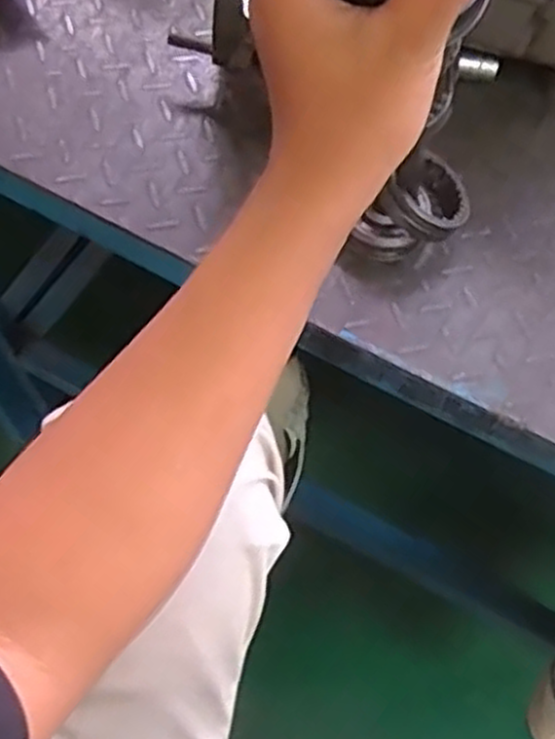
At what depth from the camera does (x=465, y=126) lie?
1.972 ft

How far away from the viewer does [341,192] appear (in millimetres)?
317

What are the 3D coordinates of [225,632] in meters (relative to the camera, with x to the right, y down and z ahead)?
(-0.027, 0.141, 0.417)

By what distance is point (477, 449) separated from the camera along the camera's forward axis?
37.13 inches

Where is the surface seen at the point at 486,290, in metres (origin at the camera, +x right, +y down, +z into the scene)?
(0.148, -0.056, 0.539)

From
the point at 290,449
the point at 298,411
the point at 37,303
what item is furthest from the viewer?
the point at 37,303

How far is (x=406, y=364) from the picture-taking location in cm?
51.0

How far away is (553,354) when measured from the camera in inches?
20.43

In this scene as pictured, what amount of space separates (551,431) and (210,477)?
0.254 meters

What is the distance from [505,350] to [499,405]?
0.042m

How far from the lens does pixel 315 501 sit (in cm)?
96.1

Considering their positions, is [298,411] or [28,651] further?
[298,411]

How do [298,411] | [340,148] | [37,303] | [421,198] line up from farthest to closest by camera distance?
[37,303] → [298,411] → [421,198] → [340,148]

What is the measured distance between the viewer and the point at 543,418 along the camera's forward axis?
19.60 inches

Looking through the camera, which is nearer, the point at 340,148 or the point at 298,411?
the point at 340,148

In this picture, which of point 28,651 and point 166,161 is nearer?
point 28,651

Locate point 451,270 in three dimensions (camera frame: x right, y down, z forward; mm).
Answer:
(125, -71, 547)

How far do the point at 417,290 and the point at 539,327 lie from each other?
88mm

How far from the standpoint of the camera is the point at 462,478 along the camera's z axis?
948mm

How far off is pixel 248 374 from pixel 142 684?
173 millimetres

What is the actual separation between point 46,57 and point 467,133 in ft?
1.117

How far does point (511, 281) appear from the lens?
54.4 centimetres

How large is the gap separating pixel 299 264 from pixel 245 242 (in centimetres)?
2.5
